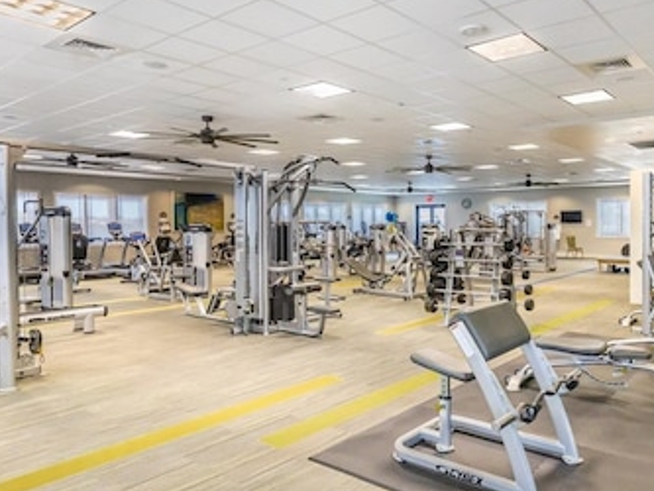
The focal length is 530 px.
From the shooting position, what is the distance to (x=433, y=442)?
3.09 metres

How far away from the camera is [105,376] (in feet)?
16.0

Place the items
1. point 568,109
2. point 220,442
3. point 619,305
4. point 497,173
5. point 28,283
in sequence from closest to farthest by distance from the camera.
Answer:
point 220,442 < point 568,109 < point 619,305 < point 28,283 < point 497,173

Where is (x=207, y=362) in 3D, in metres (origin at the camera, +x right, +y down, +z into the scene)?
(-1.09, 1.09, 5.21)

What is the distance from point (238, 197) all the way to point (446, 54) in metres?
2.91

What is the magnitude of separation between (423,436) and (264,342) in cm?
316

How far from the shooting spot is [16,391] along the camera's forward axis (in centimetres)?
449

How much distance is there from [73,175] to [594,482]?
50.5 feet

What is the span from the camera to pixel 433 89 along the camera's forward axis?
6068 mm

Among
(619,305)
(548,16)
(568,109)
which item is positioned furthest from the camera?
(619,305)

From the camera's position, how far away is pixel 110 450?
3261 millimetres

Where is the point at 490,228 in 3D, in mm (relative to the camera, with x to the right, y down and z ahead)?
(2349, -241, 7387)

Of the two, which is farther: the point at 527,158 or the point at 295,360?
the point at 527,158

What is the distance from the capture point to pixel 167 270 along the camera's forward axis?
10.1 meters

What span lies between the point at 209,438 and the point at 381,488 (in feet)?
3.96

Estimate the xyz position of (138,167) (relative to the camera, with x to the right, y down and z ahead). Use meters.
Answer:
(-4.81, -2.04, 14.53)

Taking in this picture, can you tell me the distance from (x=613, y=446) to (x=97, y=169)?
14.4 metres

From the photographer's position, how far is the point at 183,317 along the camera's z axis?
7784 millimetres

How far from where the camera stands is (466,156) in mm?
11802

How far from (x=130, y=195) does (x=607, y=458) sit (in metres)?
16.1

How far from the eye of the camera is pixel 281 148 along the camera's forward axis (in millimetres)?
10898

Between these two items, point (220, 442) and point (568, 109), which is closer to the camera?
point (220, 442)

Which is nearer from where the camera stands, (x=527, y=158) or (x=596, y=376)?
(x=596, y=376)
